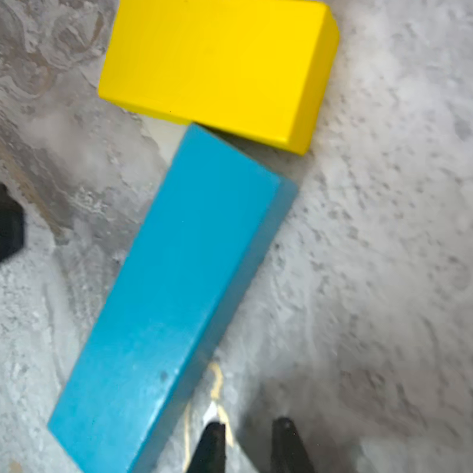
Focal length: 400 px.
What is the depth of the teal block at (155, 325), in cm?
9.7
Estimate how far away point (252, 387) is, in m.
0.10
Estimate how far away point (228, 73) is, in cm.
9.2
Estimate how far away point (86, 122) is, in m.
0.13
